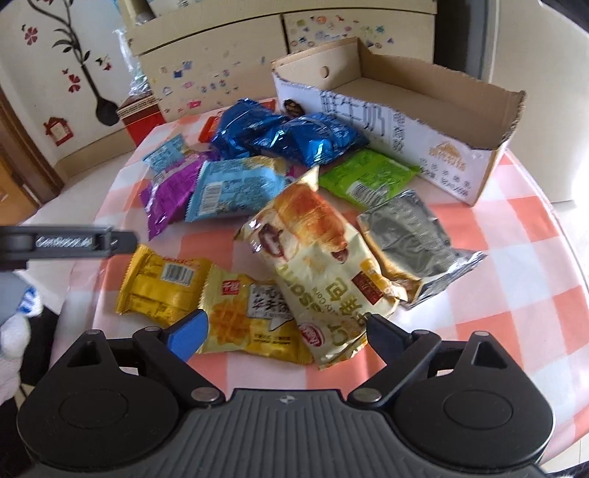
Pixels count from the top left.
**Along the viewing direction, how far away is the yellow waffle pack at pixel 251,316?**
Approximately 7.2 inches.

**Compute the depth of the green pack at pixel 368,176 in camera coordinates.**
About 9.3 inches.

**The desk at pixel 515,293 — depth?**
Estimated at 6.2 inches.

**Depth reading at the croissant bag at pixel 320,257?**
Roughly 6.3 inches.

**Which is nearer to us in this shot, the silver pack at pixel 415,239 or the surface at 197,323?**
The surface at 197,323, by the look of it.

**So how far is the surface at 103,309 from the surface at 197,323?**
Straight line: 7.1 inches.

